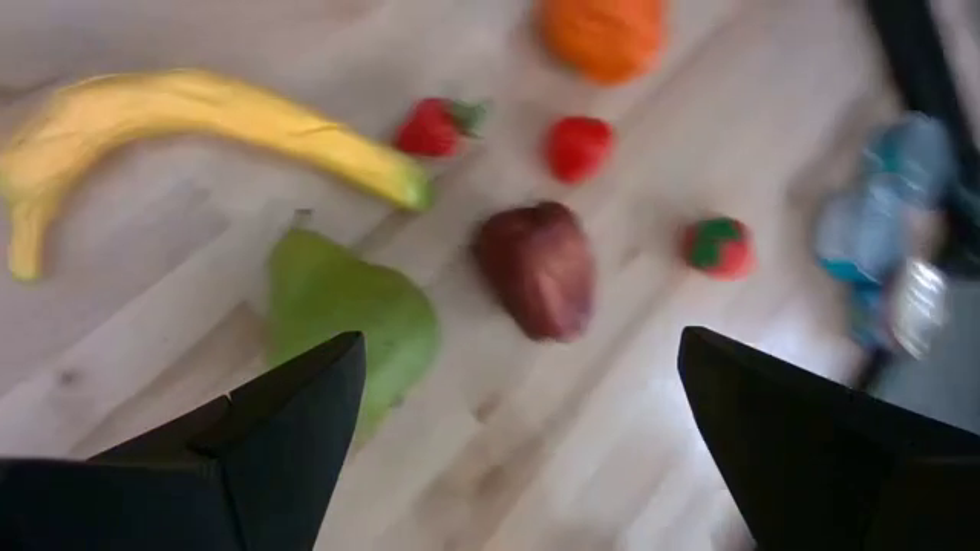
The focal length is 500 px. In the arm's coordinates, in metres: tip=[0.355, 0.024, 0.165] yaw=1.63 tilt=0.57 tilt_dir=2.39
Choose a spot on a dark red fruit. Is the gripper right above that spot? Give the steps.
Dark red fruit: pixel (535, 268)
Spot straight below the gripper: (398, 321)
Error right in the picture ≈ 0.069 m
Error up in the picture ≈ 0.023 m
Picture right, in the arm's axes = (cos(yaw), sin(yaw)) = (cos(1.63), sin(1.63)) = (-0.059, 0.998)
Picture up, in the arm's axes = (-sin(yaw), cos(yaw)) = (-0.998, -0.059)
Move = error right × picture right + error up × picture up = 0.069 × (-0.059, 0.998) + 0.023 × (-0.998, -0.059) = (-0.027, 0.068) m
Goal = tip + move = (0.355, 0.024) + (-0.027, 0.068) = (0.328, 0.092) m
Length of the move = √((-0.027)² + 0.068²) = 0.073 m
Lined up (within 0.02 m)? 0.073 ≥ 0.02, so no
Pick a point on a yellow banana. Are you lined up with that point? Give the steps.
Yellow banana: pixel (199, 118)
Spot straight below the gripper: (398, 321)
Error right in the picture ≈ -0.078 m
Error up in the picture ≈ 0.084 m
Picture right, in the arm's axes = (cos(yaw), sin(yaw)) = (cos(1.63), sin(1.63)) = (-0.059, 0.998)
Picture up, in the arm's axes = (-sin(yaw), cos(yaw)) = (-0.998, -0.059)
Move = error right × picture right + error up × picture up = -0.078 × (-0.059, 0.998) + 0.084 × (-0.998, -0.059) = (-0.079, -0.083) m
Goal = tip + move = (0.355, 0.024) + (-0.079, -0.083) = (0.276, -0.059) m
Length of the move = √((-0.079)² + (-0.083)²) = 0.115 m
Lined up (within 0.02 m)? 0.115 ≥ 0.02, so no
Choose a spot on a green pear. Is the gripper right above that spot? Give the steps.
Green pear: pixel (345, 316)
Spot straight below the gripper: (398, 321)
Error right in the picture ≈ -0.022 m
Error up in the picture ≈ 0.002 m
Picture right, in the arm's axes = (cos(yaw), sin(yaw)) = (cos(1.63), sin(1.63)) = (-0.059, 0.998)
Picture up, in the arm's axes = (-sin(yaw), cos(yaw)) = (-0.998, -0.059)
Move = error right × picture right + error up × picture up = -0.022 × (-0.059, 0.998) + 0.002 × (-0.998, -0.059) = (-0.001, -0.022) m
Goal = tip + move = (0.355, 0.024) + (-0.001, -0.022) = (0.354, 0.002) m
Length of the move = √((-0.001)² + (-0.022)²) = 0.022 m
Lined up (within 0.02 m)? 0.022 ≥ 0.02, so no
